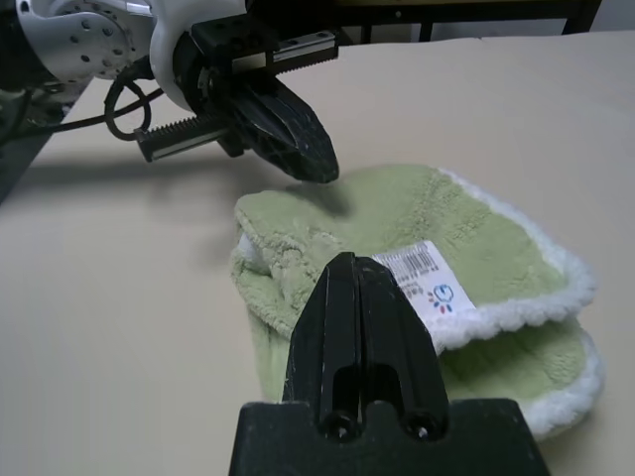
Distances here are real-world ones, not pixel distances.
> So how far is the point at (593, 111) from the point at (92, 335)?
536 mm
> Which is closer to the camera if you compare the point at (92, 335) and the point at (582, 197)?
the point at (92, 335)
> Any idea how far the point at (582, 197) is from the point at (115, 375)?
337 mm
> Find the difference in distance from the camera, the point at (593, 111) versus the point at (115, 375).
269 mm
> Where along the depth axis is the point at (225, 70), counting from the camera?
220 mm
